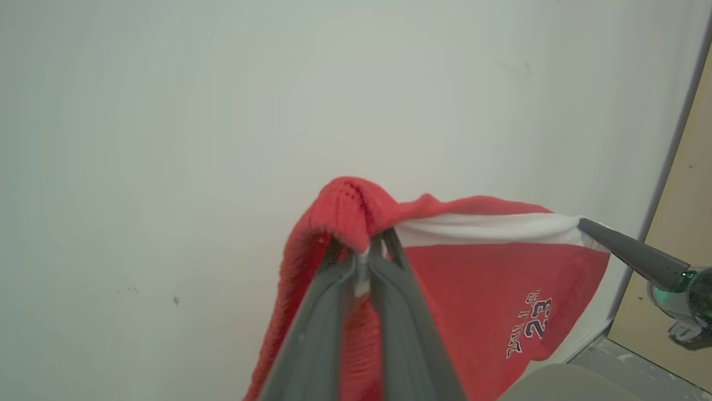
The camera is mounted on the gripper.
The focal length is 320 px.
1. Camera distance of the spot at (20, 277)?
~20.9 cm.
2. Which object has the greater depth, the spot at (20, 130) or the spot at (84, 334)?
The spot at (84, 334).
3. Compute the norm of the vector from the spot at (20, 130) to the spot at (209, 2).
~16.2 cm.
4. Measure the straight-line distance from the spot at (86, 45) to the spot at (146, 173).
~9.8 cm.
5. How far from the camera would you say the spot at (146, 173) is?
~24.3 cm.
